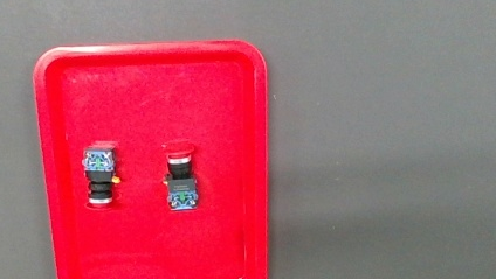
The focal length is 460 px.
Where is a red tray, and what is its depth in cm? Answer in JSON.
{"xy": [132, 255], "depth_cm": 59.6}
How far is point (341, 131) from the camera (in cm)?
56.2
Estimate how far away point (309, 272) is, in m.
0.607
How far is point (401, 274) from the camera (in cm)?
61.0
